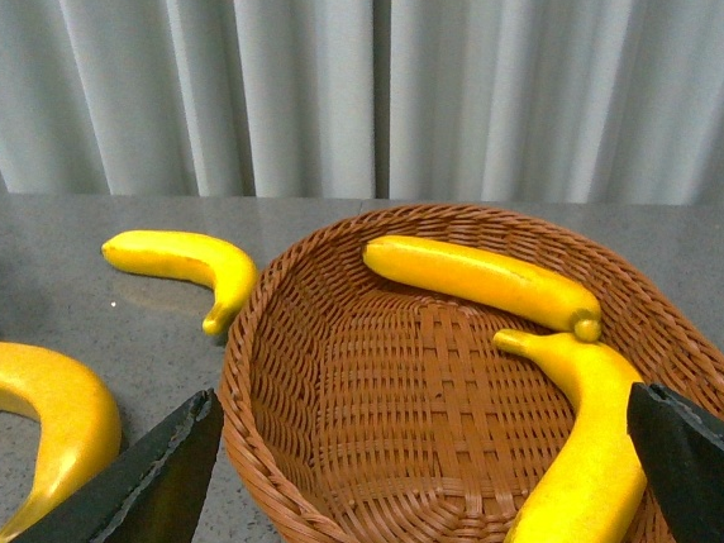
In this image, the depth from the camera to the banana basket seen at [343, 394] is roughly 12.2 in.
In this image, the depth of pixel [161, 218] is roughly 23.3 in.
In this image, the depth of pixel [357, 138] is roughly 24.2 in.
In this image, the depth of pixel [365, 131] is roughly 24.0 in.
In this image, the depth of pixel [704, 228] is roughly 21.6 in.
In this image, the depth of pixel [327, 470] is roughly 10.2 in.
